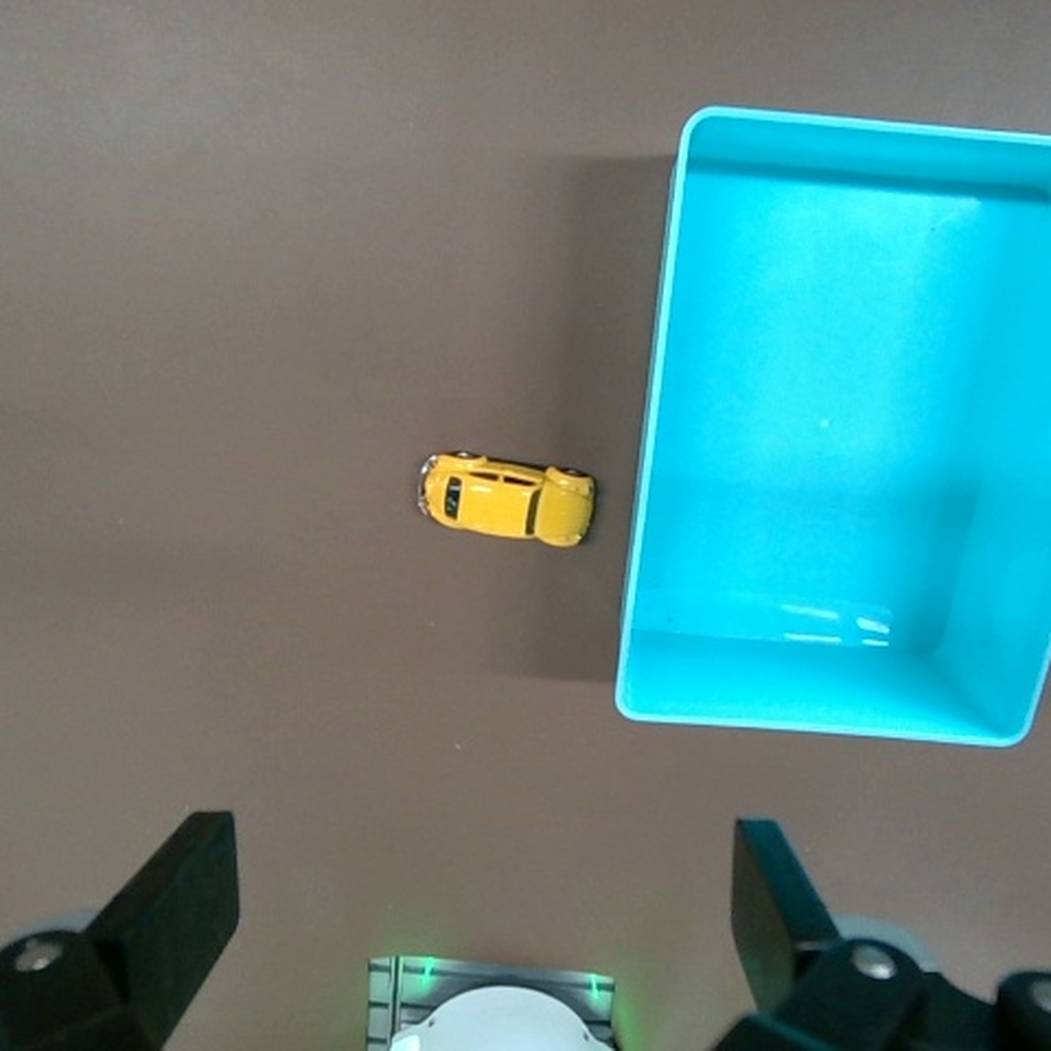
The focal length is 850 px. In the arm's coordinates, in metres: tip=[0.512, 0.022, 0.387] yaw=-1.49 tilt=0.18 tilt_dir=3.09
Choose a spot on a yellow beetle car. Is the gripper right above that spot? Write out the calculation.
Yellow beetle car: pixel (502, 498)
Spot straight below the gripper: (538, 445)
Offset right in the picture ≈ -0.021 m
Offset up in the picture ≈ -0.025 m
Picture right, in the arm's axes = (cos(yaw), sin(yaw)) = (cos(-1.49), sin(-1.49)) = (0.081, -0.997)
Picture up, in the arm's axes = (-sin(yaw), cos(yaw)) = (0.997, 0.081)
Move = offset right × picture right + offset up × picture up = -0.021 × (0.081, -0.997) + (-0.025) × (0.997, 0.081) = (-0.027, 0.019) m
New position = tip + move = (0.512, 0.022) + (-0.027, 0.019) = (0.485, 0.041) m
Length of the move = √((-0.027)² + 0.019²) = 0.033 m
Lined up (within 0.02 m)? 0.033 ≥ 0.02, so no
